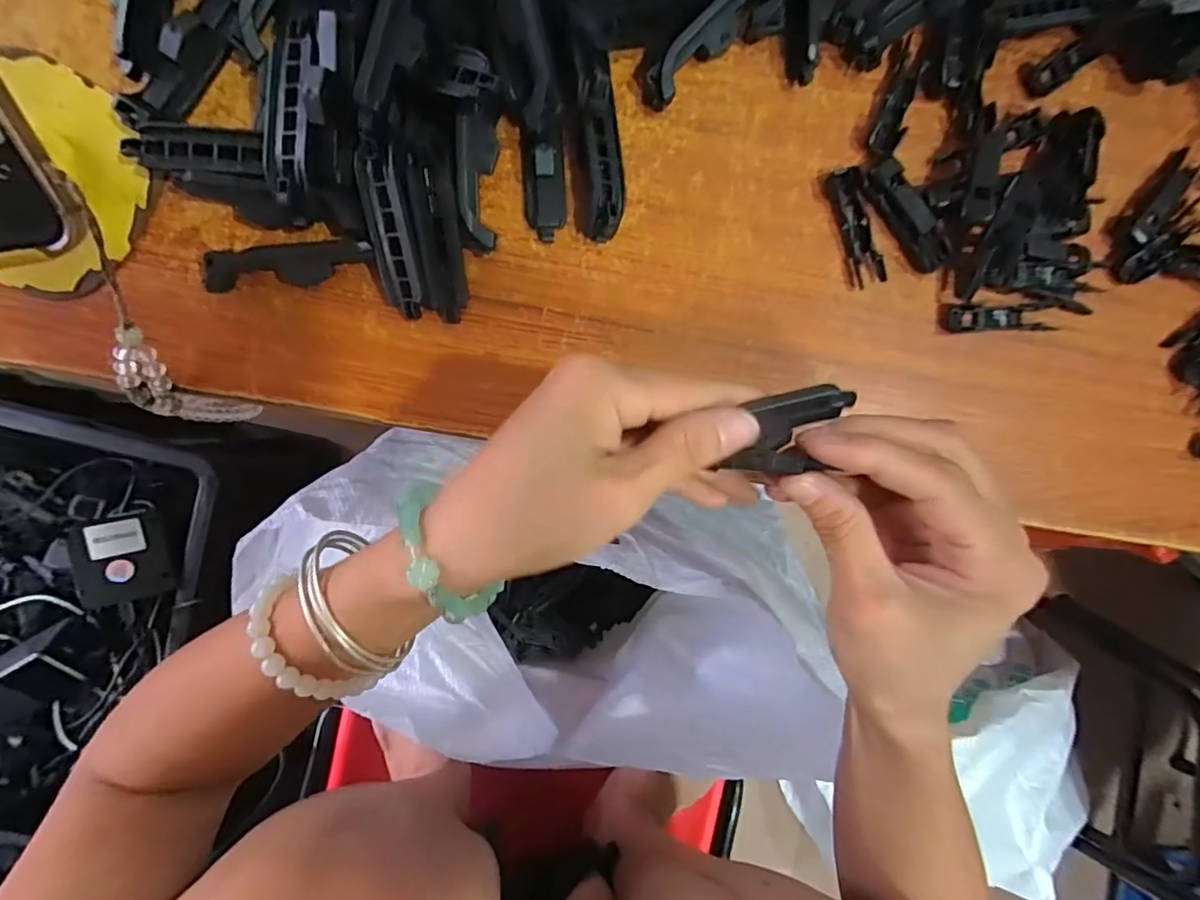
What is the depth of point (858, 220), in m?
0.258
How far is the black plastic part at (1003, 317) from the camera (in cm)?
26.9
